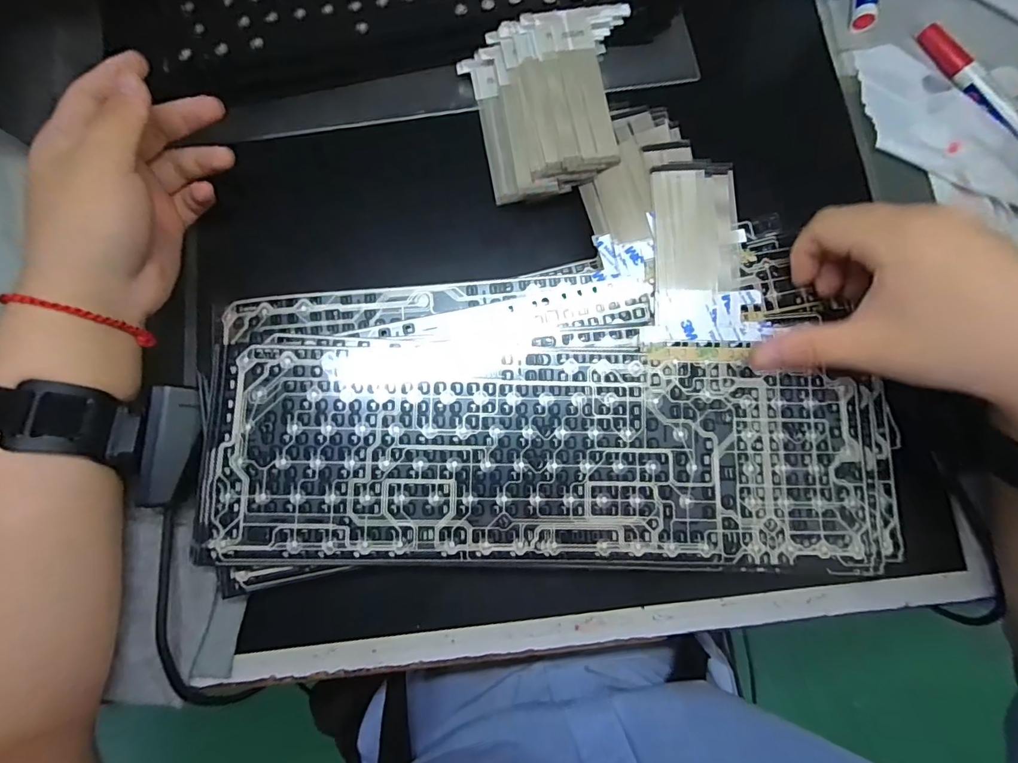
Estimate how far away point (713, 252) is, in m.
0.279
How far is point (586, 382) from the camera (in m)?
0.266
